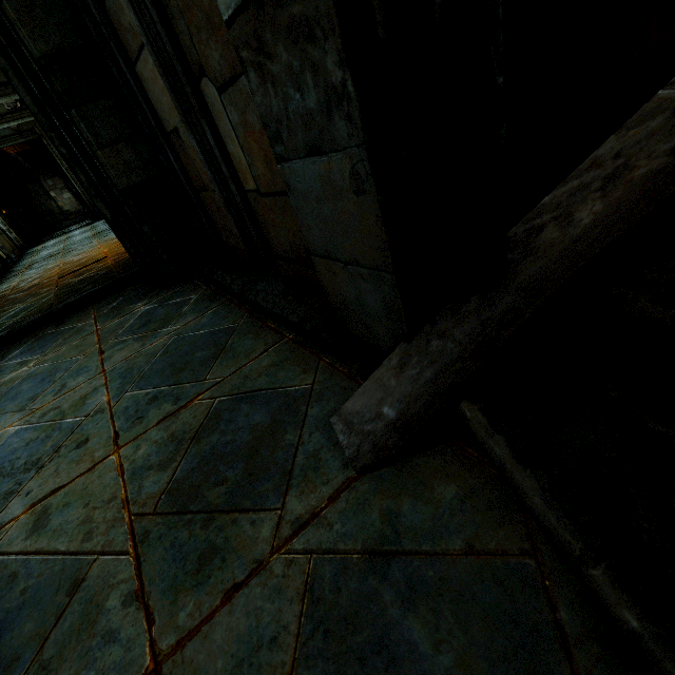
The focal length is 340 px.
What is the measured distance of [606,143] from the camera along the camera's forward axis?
3.03 ft

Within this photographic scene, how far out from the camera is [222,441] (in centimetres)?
137

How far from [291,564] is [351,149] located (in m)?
1.09

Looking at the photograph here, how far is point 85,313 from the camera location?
3.46m

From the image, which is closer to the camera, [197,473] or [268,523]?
[268,523]

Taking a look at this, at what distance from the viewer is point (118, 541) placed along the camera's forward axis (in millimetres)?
1132

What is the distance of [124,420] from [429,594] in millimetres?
1589

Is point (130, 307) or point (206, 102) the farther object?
point (130, 307)

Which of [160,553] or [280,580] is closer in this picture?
[280,580]

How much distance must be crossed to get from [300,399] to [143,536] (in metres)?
0.70

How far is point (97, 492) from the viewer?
4.43 feet

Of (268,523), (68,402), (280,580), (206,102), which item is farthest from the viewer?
(68,402)

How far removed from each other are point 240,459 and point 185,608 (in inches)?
17.7

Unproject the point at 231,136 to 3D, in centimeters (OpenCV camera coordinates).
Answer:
(-54, -103, 173)

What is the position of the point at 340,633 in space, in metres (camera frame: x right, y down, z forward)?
(0.01, 0.67, 0.76)

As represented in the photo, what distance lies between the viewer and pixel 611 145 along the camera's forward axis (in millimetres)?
912

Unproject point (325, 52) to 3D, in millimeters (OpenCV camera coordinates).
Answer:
(-27, -624, 738)

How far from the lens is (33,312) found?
450cm

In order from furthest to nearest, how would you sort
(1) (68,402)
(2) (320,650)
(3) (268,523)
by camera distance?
(1) (68,402) → (3) (268,523) → (2) (320,650)

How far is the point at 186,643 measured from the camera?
83 cm

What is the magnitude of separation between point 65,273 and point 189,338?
228 inches

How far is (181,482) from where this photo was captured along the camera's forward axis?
1.25m

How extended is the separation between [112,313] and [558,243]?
11.6ft
